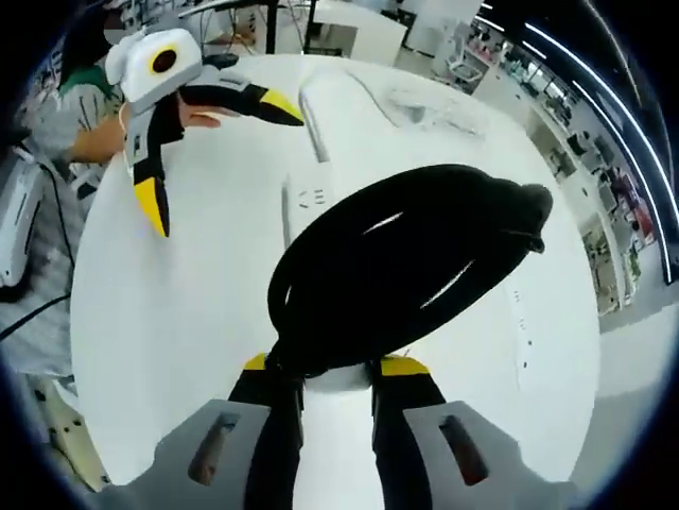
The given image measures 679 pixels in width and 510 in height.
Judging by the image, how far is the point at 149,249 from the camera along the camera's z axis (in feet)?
0.595

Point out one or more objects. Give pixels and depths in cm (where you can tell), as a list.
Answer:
- strip (302, 197): 21.1 cm
- white cable (371, 98)
- charger (337, 380)
- coil (403, 267)

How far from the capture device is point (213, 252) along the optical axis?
194mm

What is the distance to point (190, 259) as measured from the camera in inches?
7.36

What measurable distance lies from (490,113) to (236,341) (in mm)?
876

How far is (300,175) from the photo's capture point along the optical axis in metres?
0.215

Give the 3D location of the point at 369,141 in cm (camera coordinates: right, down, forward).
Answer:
(4.5, -16.0, 29.0)

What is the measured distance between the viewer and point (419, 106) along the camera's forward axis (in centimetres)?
31.3

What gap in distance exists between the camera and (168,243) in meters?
0.189

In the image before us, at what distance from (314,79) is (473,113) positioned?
339mm

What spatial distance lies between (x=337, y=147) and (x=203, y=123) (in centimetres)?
17.7

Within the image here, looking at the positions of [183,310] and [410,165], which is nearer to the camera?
[183,310]

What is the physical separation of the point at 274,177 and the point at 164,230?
0.136m

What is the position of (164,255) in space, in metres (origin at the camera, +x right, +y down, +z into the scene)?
(-0.180, 0.002, 0.183)

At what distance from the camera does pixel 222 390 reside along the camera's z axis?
0.496 ft

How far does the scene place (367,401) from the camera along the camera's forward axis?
0.554ft

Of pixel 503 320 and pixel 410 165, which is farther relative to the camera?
pixel 410 165

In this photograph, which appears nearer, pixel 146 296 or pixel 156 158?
pixel 156 158
